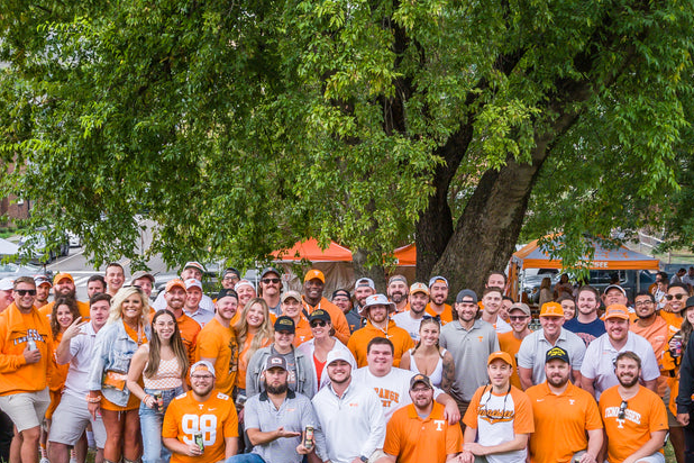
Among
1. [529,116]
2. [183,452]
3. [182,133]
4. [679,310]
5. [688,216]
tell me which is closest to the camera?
[183,452]

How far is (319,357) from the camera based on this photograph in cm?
740

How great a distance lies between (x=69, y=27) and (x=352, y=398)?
6740 millimetres

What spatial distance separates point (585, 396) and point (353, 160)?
363 centimetres

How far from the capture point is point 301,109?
32.6 feet

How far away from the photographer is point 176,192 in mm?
11160

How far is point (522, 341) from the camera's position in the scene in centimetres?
786

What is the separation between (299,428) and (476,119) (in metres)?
4.00

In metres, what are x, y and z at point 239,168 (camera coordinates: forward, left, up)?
(10.54, 1.36, 0.80)

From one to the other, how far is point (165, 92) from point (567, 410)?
681 cm

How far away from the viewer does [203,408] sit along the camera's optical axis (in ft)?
22.7

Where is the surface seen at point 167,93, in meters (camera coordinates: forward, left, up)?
(10.98, 2.36, 1.81)

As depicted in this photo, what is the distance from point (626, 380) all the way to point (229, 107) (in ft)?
21.5

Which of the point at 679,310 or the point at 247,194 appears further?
the point at 247,194

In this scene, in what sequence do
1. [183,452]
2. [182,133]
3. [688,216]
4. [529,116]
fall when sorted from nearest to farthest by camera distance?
[183,452]
[529,116]
[182,133]
[688,216]

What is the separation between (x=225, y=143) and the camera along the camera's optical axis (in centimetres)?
1089

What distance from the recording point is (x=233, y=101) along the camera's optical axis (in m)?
11.1

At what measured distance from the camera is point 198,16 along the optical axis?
35.2 ft

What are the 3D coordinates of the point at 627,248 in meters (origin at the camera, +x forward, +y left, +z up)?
(23.87, -8.11, -0.51)

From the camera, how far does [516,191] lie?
10.6 m

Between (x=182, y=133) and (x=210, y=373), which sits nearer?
(x=210, y=373)

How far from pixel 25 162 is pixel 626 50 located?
7982 millimetres

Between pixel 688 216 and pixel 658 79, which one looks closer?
pixel 658 79
